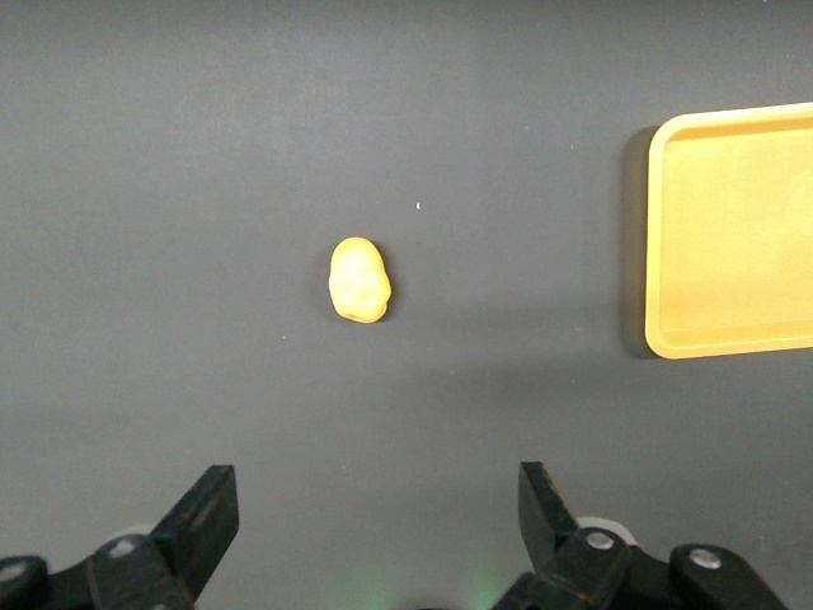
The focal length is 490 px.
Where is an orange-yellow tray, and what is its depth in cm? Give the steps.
Location: (729, 240)
Edges: (729, 111), (729, 352)
Apparent size = 352 - 111 = 241 px
Actual size ~ 26.1 cm
Distance from the camera = focal length * actual size / apparent size = 490 * 26.1 / 241 = 53.1 cm
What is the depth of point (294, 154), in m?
0.533
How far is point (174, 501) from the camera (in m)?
0.630
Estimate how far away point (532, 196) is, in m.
0.543
